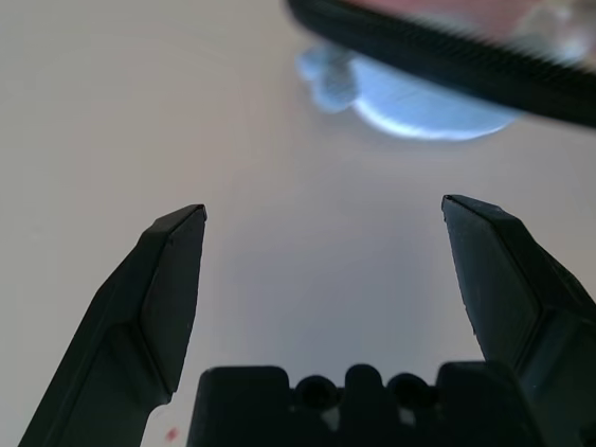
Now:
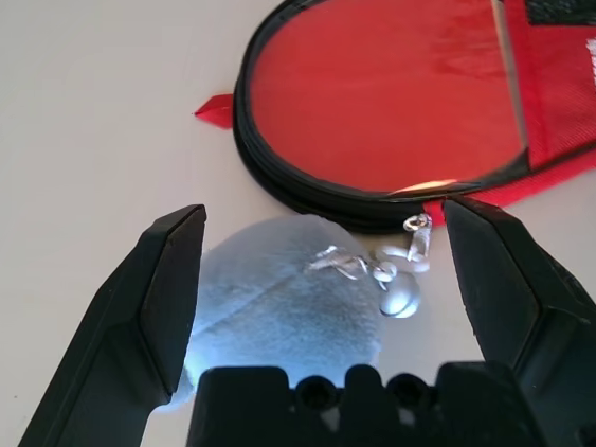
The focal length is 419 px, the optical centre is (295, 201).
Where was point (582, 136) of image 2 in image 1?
out of view
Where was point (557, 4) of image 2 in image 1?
out of view
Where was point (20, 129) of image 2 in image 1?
out of view
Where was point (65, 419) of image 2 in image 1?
on the gripper
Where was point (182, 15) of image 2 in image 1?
out of view
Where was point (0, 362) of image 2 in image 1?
[174, 85]
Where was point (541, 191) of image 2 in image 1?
out of view
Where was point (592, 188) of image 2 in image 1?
out of view
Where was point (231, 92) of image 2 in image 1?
out of view
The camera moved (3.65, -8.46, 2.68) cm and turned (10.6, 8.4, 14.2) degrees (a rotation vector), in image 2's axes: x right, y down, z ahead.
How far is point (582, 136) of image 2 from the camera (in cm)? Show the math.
Same point in image 1: out of view, so can't triangulate
Depth by eye: about 20.5 cm
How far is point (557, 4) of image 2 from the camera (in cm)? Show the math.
Same point in image 1: out of view, so can't triangulate
Depth by eye: about 24.3 cm
